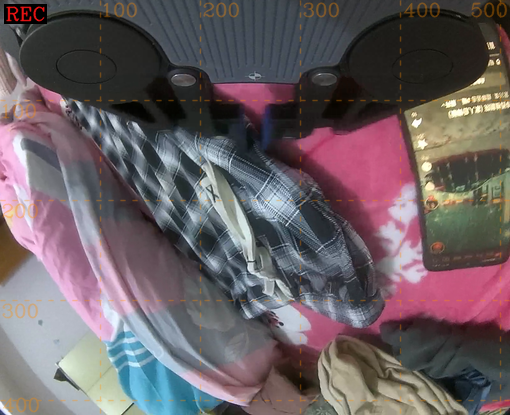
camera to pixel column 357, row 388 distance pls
About 0.188 m.
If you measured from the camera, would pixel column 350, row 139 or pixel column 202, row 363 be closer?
Pixel column 350, row 139.
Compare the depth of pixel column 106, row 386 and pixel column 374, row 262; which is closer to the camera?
Pixel column 374, row 262.
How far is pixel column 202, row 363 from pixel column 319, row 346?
About 0.205 m.
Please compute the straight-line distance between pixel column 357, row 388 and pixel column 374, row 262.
About 0.156 m.
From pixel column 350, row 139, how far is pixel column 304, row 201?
About 0.047 m.
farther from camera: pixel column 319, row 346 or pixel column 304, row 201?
Pixel column 319, row 346.
